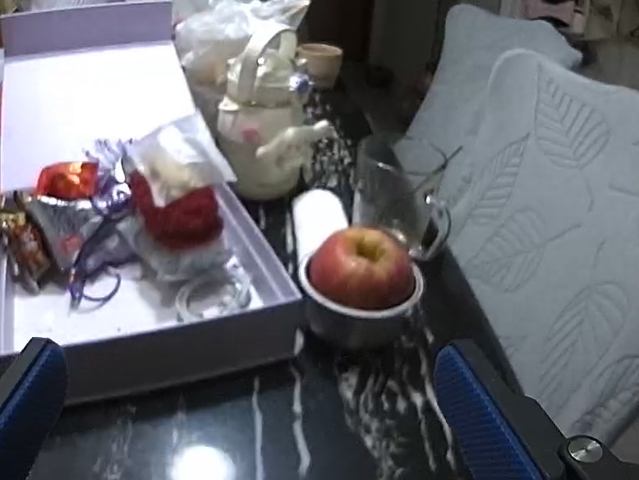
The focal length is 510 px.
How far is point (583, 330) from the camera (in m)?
0.394
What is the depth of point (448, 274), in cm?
47.4
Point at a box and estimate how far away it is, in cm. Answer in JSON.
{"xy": [90, 74], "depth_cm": 57.1}
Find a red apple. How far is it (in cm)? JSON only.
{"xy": [360, 267], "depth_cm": 34.8}
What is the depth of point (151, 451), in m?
0.295
